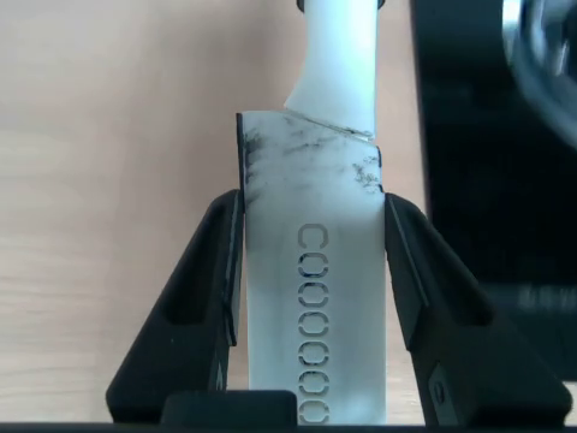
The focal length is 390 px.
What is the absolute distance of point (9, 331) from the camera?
0.787ft

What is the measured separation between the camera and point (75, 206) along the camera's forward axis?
0.268 meters

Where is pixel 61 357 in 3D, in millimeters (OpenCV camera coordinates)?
(-138, 86, 237)

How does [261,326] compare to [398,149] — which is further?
[398,149]

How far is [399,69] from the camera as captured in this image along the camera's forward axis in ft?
1.007

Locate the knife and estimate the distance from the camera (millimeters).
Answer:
(314,241), 133 millimeters

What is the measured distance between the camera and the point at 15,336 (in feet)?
0.785

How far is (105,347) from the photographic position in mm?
241

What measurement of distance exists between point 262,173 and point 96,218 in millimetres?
179

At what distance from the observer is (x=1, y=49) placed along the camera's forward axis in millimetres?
304

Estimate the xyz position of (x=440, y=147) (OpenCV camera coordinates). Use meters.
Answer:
(0.114, -0.052, 0.296)

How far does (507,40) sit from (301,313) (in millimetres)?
301

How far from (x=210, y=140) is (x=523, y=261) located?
240 millimetres

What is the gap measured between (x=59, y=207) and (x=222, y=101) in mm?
139

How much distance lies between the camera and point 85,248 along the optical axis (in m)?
0.260

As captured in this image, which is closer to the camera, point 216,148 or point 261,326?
point 261,326

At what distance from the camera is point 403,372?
0.244 metres
